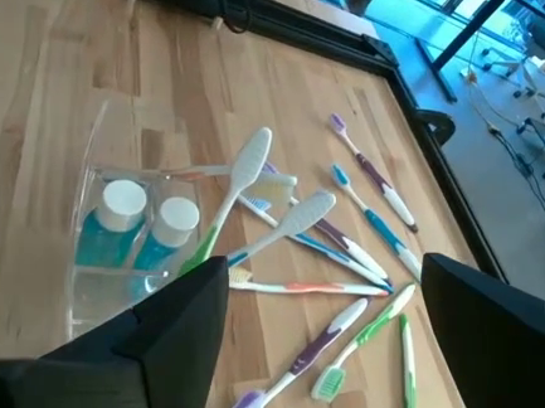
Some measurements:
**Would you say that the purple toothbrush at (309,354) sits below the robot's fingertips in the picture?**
yes

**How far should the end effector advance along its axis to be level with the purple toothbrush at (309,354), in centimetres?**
~16.1 centimetres

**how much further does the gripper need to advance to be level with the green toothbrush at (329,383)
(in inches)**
~5.7 inches

